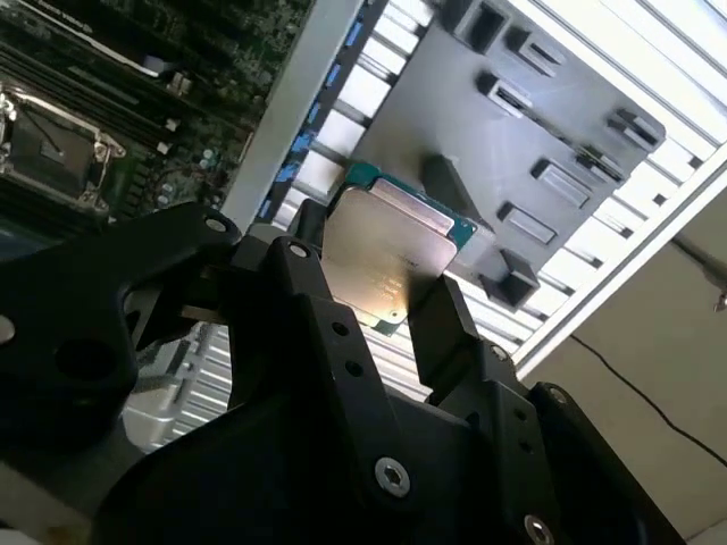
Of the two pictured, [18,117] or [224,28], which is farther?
[18,117]

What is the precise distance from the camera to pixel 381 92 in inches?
14.26

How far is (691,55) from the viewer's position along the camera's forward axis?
0.352 metres

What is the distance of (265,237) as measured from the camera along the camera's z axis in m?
0.120

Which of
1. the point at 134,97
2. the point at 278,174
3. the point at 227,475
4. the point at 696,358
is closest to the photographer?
the point at 227,475

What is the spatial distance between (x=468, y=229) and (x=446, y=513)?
0.089m

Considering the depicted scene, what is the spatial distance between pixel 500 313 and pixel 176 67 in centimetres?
37.6

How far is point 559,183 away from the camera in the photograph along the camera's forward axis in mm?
392

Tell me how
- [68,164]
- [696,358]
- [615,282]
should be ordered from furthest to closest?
1. [696,358]
2. [615,282]
3. [68,164]

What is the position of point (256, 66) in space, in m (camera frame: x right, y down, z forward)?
(-0.079, -0.153, 0.333)

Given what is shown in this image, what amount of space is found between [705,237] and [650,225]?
3.741 ft

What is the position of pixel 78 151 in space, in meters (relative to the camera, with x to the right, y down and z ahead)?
(-0.231, -0.098, 0.362)

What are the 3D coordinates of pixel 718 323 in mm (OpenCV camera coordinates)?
(1232, 177, 1538)

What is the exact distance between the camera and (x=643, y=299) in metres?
1.480

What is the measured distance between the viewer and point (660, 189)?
1.343ft

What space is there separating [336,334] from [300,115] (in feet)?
0.495

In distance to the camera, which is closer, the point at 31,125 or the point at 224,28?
the point at 224,28

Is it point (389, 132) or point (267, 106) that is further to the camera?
point (389, 132)

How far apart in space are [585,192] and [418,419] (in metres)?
0.378

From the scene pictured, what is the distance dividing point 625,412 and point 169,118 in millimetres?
2028

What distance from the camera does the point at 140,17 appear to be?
0.314m

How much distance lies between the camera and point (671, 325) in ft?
5.064

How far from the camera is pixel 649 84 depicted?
36.2cm
